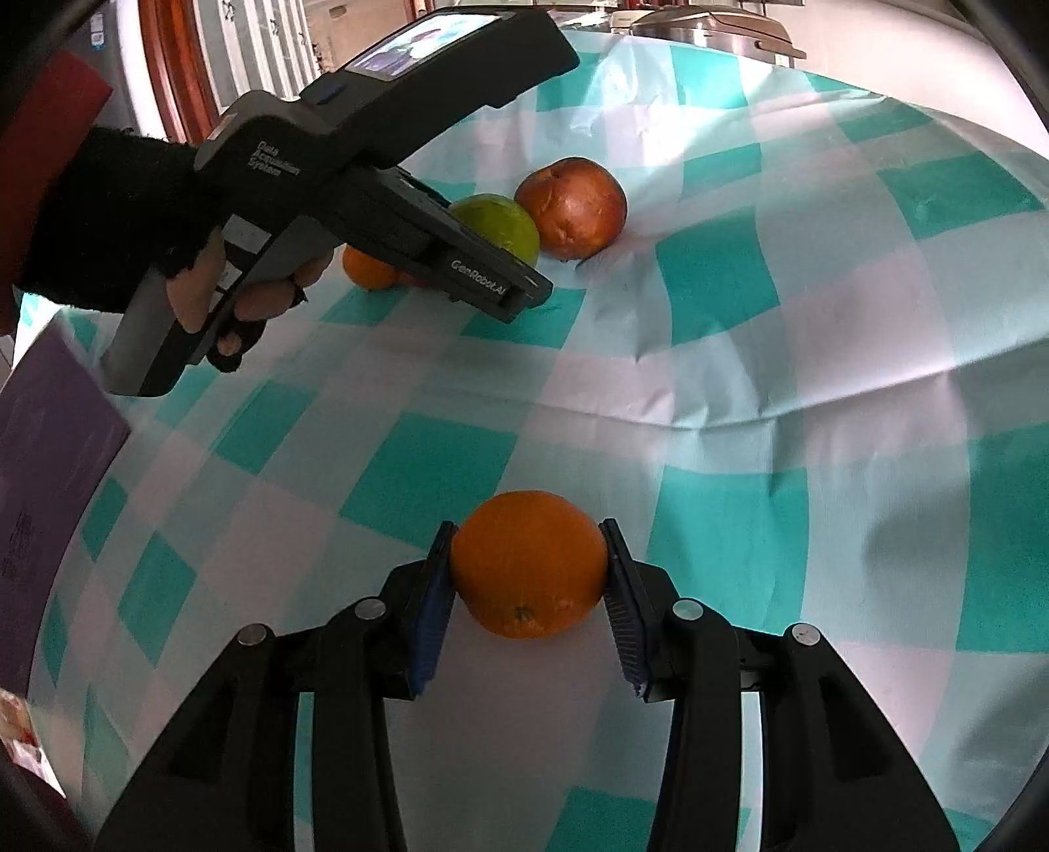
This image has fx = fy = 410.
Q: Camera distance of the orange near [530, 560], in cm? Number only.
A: 9.4
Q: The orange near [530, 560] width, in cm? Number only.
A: 4.0
